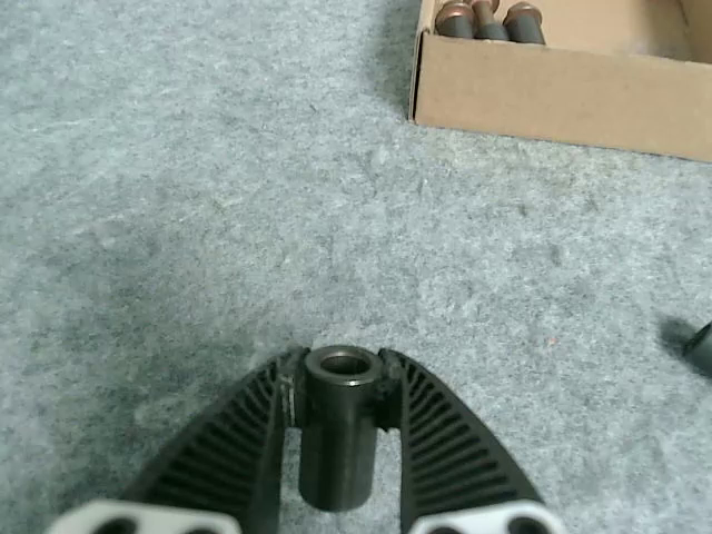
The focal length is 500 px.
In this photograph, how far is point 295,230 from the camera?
8.36 inches

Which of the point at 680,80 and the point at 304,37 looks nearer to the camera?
the point at 680,80

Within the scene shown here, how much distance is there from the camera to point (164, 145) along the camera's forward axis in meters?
0.237

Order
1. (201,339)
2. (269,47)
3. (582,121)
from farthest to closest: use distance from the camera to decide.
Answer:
(269,47) > (582,121) > (201,339)

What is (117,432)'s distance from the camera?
168 millimetres

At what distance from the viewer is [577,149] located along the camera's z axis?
9.36 inches

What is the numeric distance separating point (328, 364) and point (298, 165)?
0.129m

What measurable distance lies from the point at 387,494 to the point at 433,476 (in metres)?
0.083

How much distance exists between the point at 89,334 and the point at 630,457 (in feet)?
0.639

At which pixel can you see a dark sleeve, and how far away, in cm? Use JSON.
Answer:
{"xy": [339, 428], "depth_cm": 11.6}

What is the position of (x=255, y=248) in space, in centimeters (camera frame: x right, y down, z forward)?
(-4.7, -0.8, 20.7)

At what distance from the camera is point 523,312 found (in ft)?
0.635

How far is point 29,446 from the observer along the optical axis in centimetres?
16.6

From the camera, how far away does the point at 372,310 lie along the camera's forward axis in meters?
0.193

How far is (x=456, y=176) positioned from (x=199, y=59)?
0.153 m

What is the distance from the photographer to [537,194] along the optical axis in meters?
0.224

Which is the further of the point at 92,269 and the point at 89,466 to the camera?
the point at 92,269

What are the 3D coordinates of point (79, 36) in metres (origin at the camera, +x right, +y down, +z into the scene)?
(-0.161, -0.129, 0.280)
